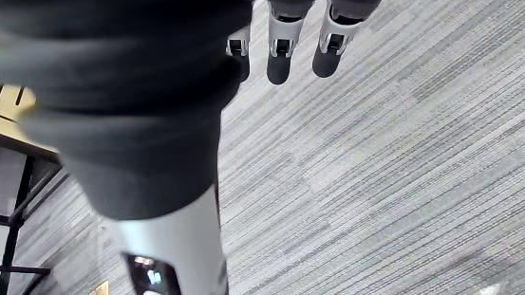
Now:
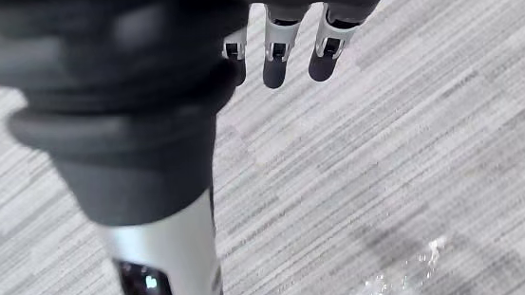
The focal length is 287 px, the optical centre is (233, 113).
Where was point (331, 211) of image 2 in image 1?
[381, 244]
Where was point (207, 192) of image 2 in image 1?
on the gripper
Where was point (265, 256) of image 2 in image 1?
[316, 279]
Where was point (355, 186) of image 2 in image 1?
[406, 222]
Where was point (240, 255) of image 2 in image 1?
[294, 275]
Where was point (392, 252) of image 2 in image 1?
[441, 294]
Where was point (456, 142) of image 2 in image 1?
[520, 184]
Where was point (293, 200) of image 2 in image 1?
[344, 229]
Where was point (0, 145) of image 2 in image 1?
hidden
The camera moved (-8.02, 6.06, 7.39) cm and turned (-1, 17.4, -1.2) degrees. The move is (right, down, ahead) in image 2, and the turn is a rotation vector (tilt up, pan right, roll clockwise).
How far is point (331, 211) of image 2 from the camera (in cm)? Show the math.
Same point in image 1: (381, 244)
Lens distortion: small
Without the rotation = (381, 244) rotated by (1, -17.4, 1.2) degrees = (280, 228)
Shift in x = 280 − 331 = -51 px
Pixels from centre = 280 − 233 = 47 px
Depth = (focal length × move right − pixels from centre × move ahead) / shift = (287 × (-8.02) − 47 × 7.39) / (-51) = (-2301.74 − 347.33) / (-51) = -2649.07 / (-51) = 51.9 cm
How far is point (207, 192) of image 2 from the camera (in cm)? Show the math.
Same point in image 1: it moves with the camera, so can't triangulate
Depth by eye ≈ 7.9 cm
